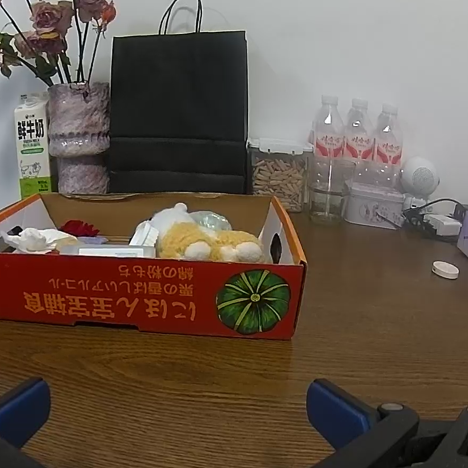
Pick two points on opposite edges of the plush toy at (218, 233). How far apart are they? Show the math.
Physical span ≈ 9.6 cm
Edge pixels: (157, 229), (254, 236)
Span in pixels = √((254 - 157)² + (236 - 229)²) = 97 px
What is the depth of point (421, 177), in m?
0.640
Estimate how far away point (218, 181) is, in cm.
69.3
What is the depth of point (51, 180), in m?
0.796
